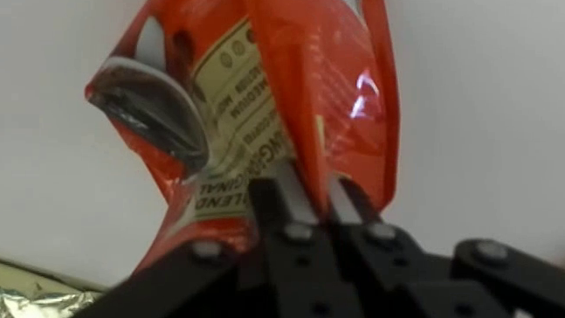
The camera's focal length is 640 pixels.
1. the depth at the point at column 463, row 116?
Depth: 26.4 cm.
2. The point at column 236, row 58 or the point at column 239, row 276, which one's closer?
It's the point at column 239, row 276.
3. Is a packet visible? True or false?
True.
